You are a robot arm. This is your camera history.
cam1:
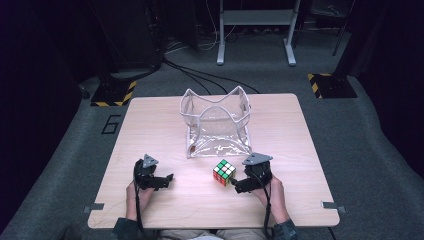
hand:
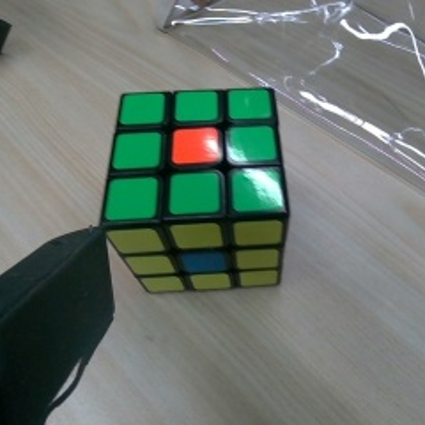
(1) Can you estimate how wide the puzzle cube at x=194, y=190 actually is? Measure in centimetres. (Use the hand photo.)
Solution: 5.5 centimetres
